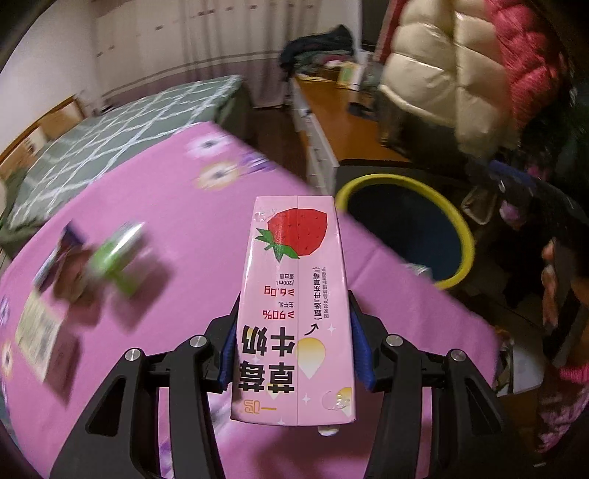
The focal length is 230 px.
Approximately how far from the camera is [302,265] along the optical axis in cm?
10.6

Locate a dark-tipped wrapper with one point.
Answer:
(69, 240)

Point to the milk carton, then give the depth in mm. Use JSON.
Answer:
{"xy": [294, 306], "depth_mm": 94}

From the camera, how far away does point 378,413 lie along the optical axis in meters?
0.122

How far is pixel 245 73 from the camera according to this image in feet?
6.999

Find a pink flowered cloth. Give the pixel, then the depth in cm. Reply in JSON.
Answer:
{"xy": [176, 206], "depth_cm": 25.2}

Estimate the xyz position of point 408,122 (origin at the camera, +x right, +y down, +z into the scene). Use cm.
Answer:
(37.0, -38.1, 57.5)

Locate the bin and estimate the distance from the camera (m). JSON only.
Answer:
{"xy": [457, 221], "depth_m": 0.314}

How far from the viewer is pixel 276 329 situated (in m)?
0.088

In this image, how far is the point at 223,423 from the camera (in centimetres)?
11.8

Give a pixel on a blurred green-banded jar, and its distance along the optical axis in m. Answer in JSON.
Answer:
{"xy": [117, 254], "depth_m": 0.153}

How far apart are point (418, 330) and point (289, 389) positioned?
14.2cm

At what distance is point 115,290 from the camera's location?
179 mm

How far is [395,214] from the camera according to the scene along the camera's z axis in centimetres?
42.0

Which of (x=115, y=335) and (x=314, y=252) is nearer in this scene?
(x=314, y=252)

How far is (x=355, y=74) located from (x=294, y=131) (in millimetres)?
992

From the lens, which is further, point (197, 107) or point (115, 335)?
point (197, 107)

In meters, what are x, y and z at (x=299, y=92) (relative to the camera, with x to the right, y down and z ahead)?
(0.051, -1.037, 1.316)

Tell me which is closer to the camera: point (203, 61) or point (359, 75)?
point (359, 75)

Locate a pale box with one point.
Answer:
[36,331]

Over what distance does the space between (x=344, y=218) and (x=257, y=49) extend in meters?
2.840

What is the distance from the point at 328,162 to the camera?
2.462 feet

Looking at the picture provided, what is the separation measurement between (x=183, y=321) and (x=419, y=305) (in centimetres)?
20.7
